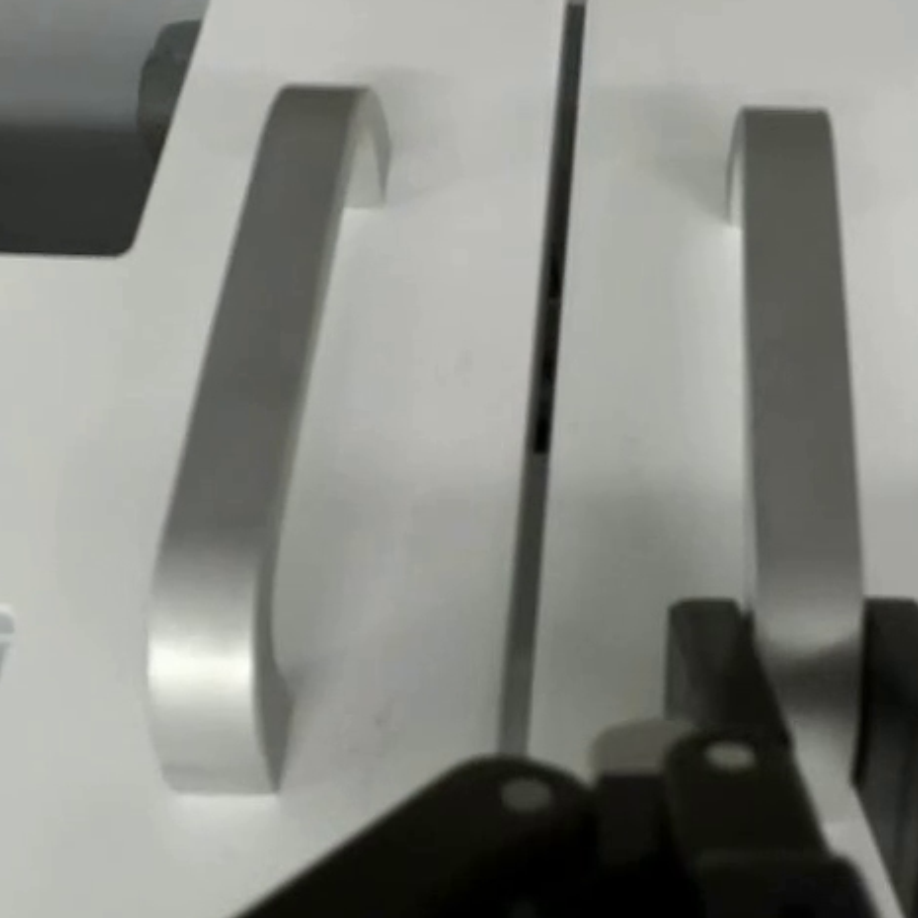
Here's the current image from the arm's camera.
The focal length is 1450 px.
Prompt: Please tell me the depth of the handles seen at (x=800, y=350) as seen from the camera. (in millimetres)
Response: Roughly 182 millimeters.

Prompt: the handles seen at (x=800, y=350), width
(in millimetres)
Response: 13 millimeters wide.

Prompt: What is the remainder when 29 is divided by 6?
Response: The remainder is 5, since 6 times 4 is 24 and 29 minus 24 is 5.

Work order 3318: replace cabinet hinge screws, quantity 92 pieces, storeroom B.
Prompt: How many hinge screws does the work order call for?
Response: 92 pieces

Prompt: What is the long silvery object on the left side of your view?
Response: A door or drawer handle

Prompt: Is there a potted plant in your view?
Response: No, there isn't.

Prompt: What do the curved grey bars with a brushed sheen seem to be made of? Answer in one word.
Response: Metal

